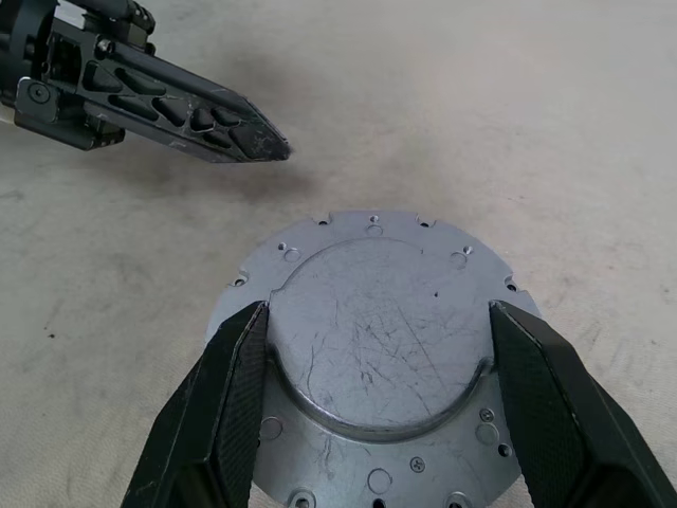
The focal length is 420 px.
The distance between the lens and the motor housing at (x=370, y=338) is 97 mm.
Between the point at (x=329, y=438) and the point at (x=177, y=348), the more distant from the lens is the point at (x=177, y=348).
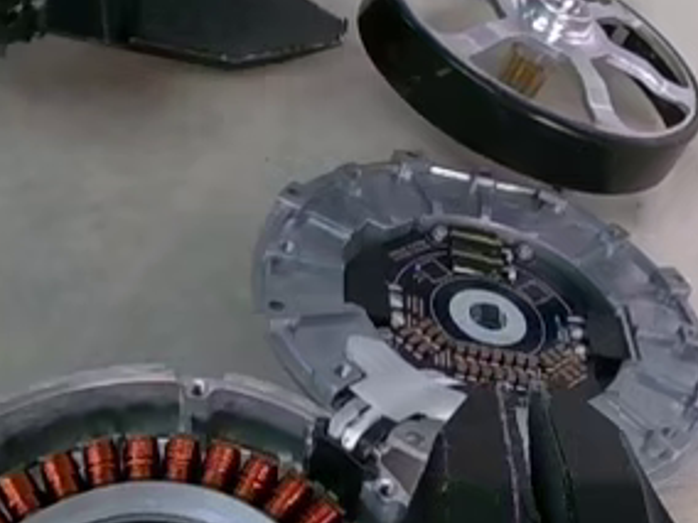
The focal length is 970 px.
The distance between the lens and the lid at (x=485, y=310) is 184 mm.
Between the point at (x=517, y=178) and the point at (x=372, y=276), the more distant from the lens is the point at (x=517, y=178).
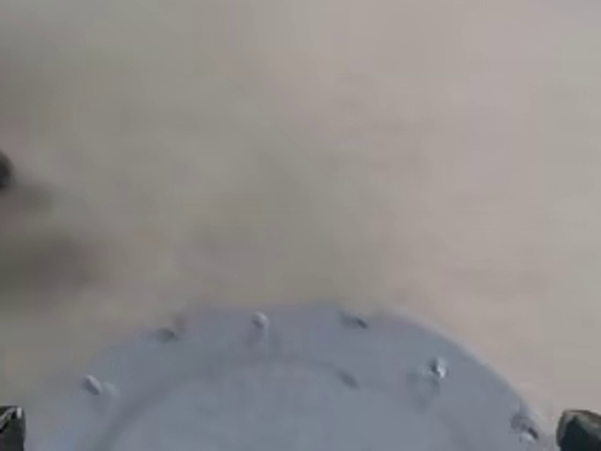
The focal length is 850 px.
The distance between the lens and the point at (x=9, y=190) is 193 mm.
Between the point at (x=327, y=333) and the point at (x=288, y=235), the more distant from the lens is the point at (x=288, y=235).
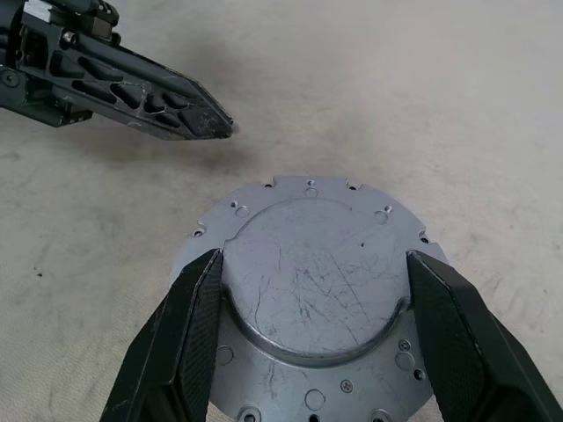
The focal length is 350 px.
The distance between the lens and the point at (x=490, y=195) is 165 mm.
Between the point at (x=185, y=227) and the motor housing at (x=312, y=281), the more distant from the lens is the point at (x=185, y=227).
